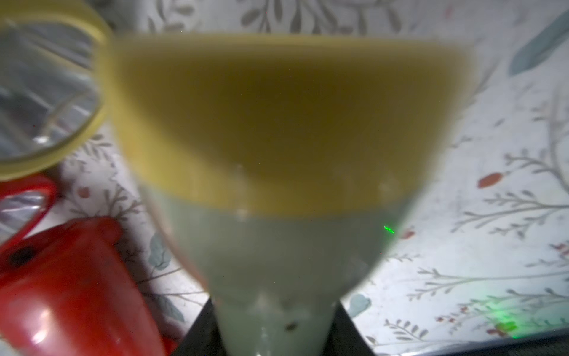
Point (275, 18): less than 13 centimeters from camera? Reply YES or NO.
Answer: YES.
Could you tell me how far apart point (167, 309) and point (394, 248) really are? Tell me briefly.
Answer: The distance is about 13.1 centimeters.
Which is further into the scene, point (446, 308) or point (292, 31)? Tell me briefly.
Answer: Point (446, 308) is the farther one.
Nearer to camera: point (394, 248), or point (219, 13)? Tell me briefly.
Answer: Point (219, 13) is nearer.
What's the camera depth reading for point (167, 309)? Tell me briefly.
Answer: Maybe 11.9 centimeters.
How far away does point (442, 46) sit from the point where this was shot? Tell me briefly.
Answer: Somewhere near 6.2 centimeters.
